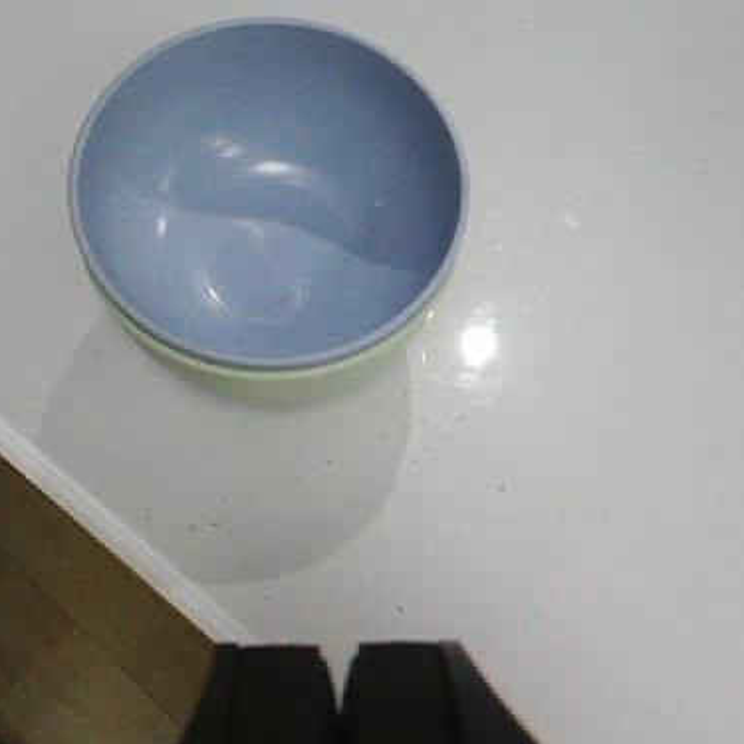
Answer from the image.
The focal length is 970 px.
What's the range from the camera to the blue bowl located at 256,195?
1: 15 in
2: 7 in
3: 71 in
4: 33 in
1
